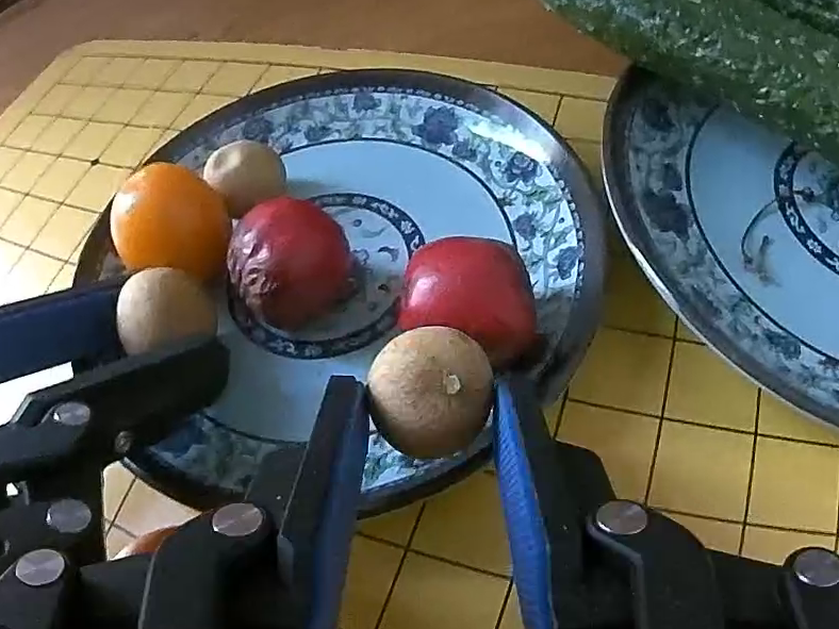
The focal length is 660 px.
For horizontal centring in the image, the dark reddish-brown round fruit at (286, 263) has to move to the right.
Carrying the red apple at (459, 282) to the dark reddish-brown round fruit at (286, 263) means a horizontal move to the left in the frame.
